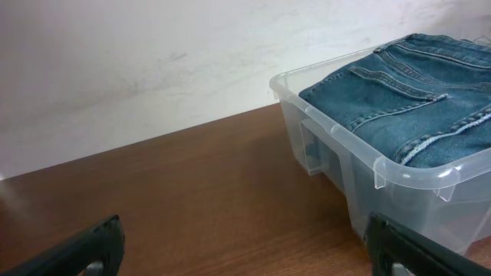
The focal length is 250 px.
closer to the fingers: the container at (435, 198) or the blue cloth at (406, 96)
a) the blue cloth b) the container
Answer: b
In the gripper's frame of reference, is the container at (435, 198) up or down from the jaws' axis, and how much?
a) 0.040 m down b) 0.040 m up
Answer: a
